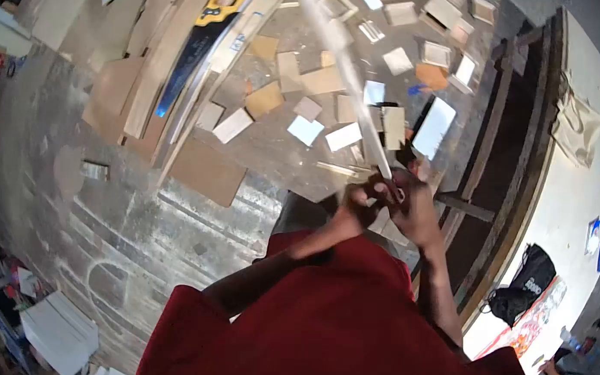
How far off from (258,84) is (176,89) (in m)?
0.220

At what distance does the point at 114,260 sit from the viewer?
1327 mm

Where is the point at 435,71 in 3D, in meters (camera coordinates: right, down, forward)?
(0.379, -0.320, 0.627)

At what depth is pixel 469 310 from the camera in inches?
30.89

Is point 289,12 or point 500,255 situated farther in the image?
point 500,255

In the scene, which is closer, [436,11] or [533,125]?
[436,11]

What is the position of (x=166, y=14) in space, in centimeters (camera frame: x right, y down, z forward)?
(-38.5, -46.9, 56.1)

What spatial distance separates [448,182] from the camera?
1333mm

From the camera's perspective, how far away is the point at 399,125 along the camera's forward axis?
0.638 m

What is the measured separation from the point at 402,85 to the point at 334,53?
0.669 feet

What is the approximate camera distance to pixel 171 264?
1.421 metres

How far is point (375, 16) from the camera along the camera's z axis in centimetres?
61.0

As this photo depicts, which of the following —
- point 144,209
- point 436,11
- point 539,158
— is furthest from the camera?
point 144,209

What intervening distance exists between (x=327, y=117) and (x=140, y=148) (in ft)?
3.794

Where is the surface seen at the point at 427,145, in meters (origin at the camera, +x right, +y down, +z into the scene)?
(0.336, -0.105, 0.640)

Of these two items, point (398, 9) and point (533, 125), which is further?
point (533, 125)

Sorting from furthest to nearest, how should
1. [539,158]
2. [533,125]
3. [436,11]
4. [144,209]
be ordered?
[144,209]
[533,125]
[539,158]
[436,11]

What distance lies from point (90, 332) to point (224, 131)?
1.843 meters

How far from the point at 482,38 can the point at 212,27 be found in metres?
0.826

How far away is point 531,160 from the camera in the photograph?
30.31 inches

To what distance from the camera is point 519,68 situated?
42.10 inches

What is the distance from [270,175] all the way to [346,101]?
270 mm

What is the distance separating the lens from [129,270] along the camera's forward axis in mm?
1383
